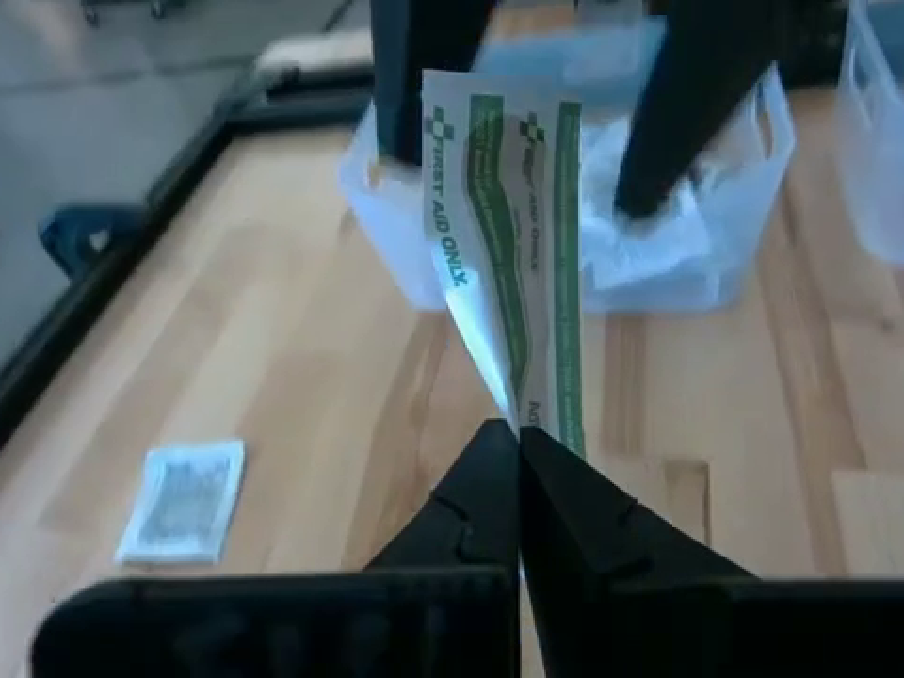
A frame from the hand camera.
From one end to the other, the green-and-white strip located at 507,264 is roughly 0.056 m.
